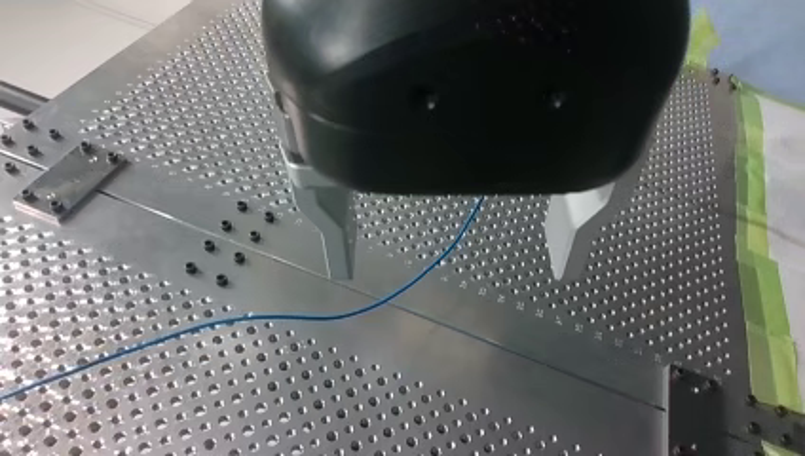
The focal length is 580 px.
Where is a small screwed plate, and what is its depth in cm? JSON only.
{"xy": [61, 187], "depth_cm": 55.1}
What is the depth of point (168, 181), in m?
0.589
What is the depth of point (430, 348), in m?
0.517
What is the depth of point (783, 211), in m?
0.768
